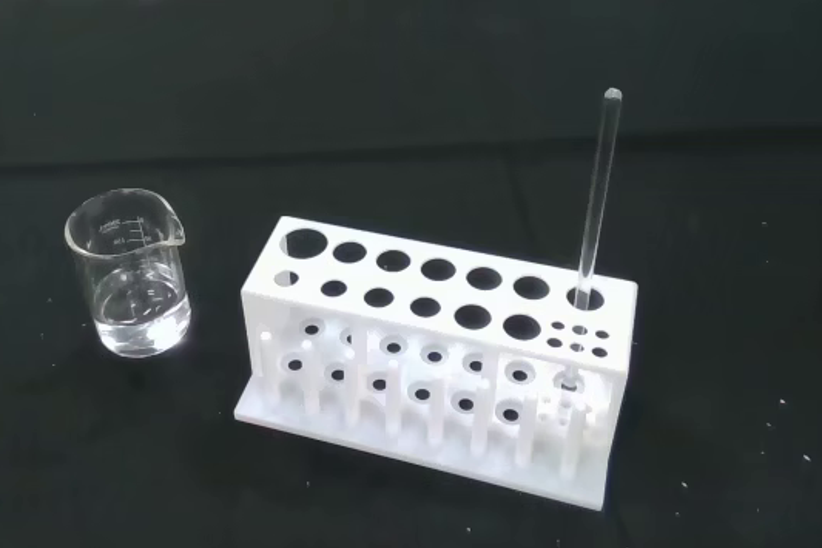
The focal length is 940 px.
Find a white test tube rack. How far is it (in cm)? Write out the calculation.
Location: (443, 346)
Endpoints: (246, 324), (622, 397)
Span in pixels = √((622 − 246)² + (397 − 324)²) = 383 px
Real span ≈ 22.7 cm
Depth = focal length × real span / span in pixels = 940 × 22.7 / 383 = 55.7 cm
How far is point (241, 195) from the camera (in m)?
0.77
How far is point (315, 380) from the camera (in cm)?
57.8
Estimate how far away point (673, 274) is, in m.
0.69
